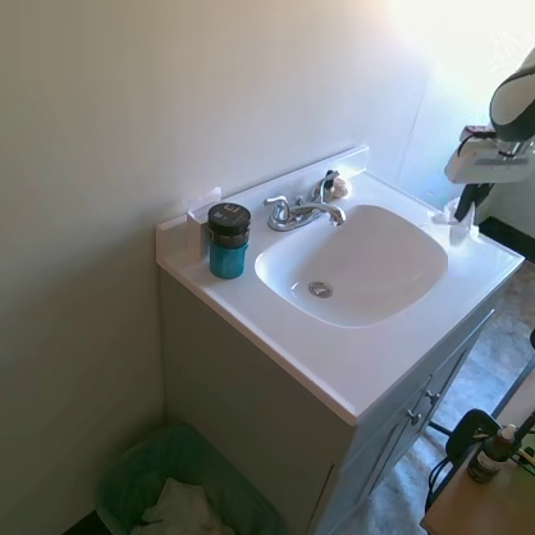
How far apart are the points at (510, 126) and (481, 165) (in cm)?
17.0
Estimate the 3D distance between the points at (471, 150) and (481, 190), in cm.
12.0
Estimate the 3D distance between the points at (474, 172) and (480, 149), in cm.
4.7
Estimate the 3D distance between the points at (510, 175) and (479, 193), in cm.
6.3
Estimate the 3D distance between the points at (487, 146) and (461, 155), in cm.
4.8
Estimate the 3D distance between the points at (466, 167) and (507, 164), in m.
0.103
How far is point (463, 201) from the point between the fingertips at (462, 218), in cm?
4.4
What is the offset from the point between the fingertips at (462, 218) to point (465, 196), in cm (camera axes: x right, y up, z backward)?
-0.9, 3.6, 4.0
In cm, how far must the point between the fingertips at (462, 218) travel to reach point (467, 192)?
6.6
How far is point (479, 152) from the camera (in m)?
0.875
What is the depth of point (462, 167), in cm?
88.6
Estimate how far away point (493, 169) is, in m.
0.923
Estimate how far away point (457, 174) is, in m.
0.896
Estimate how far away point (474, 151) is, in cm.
87.0
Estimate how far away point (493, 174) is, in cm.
93.3
